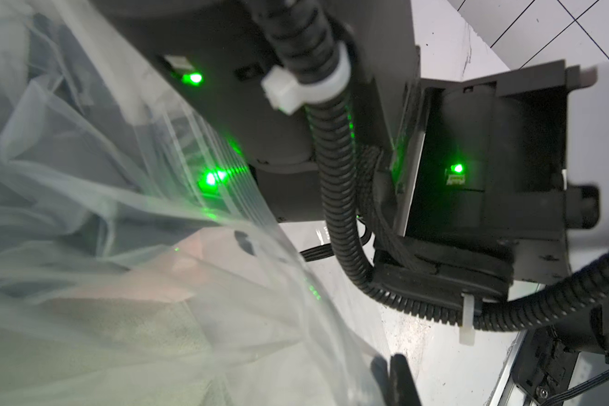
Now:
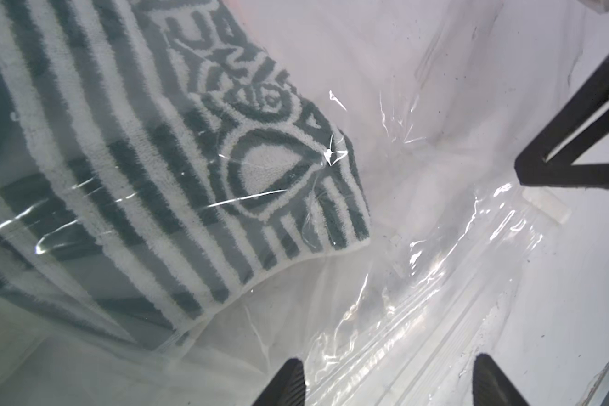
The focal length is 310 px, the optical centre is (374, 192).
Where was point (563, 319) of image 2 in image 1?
[460, 367]
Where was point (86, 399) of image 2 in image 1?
out of view
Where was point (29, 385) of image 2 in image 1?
out of view
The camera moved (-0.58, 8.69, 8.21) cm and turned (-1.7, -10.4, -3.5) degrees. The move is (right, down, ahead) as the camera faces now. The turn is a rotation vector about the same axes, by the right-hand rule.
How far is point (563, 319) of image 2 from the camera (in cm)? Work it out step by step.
Match in image 1: (460, 367)
Lens distortion: small, but non-square pixels can throw off triangulation
Estimated depth ~ 25.4 cm
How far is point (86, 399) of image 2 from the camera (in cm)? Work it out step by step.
Match in image 1: out of view, so can't triangulate
Estimated depth ~ 17.3 cm
